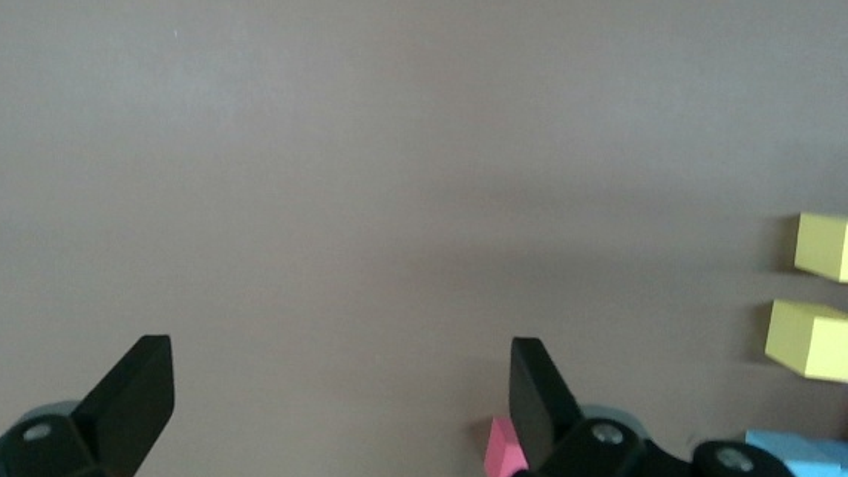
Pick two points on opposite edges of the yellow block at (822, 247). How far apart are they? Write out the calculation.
Actual size ~ 6.3 cm
Edges: (820, 273), (826, 216)
Apparent size = sqrt((826 - 820)**2 + (273 - 216)**2) = 57 px
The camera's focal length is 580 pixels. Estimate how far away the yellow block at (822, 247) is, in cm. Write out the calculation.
Distance = focal length * actual size / apparent size = 580 * 6.3 / 57 = 64.1 cm
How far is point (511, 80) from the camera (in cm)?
63.1
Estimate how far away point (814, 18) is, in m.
0.630
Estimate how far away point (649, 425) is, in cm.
65.5
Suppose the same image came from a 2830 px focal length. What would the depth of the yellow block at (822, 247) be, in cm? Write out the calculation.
Distance = focal length * actual size / apparent size = 2830 * 6.3 / 57 = 312.8 cm
